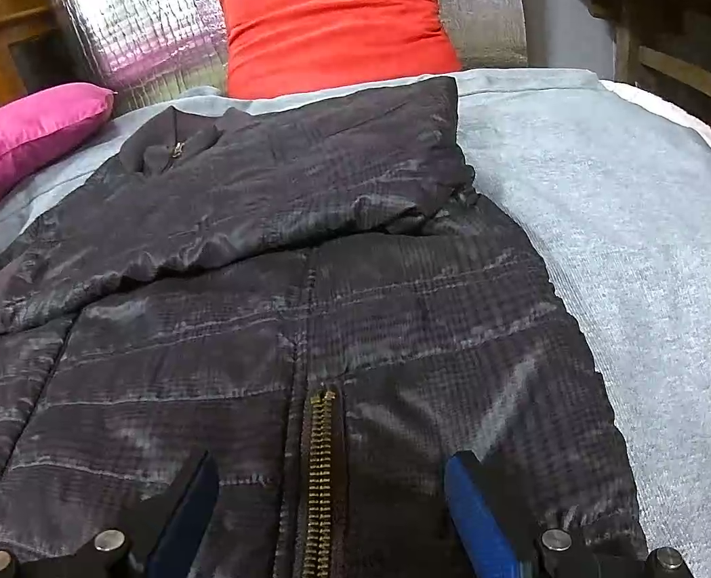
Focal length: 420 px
Estimate how far from the lens the red cushion at column 335, row 17 is. Answer in cm. Answer in JSON.

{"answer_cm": 63.1}

hey which is further back, the dark quilted puffer jacket at column 253, row 302 or the spot at column 643, row 139
Answer in JSON.

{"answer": "spot at column 643, row 139"}

Compute the depth of the spot at column 53, row 124 in camera coordinates. Answer in cm. Answer in JSON.

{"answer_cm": 42.4}

What's the distance from my viewpoint to the spot at column 219, row 139 (cm)? Answer in JSON.

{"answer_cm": 43.9}

In terms of depth, which comes first from the camera: the spot at column 487, row 85 or the spot at column 636, row 254? Answer in JSON.

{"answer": "spot at column 636, row 254"}

Depth of the spot at column 15, row 104 from the viewer (cm)? Answer in JSON.

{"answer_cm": 42.9}

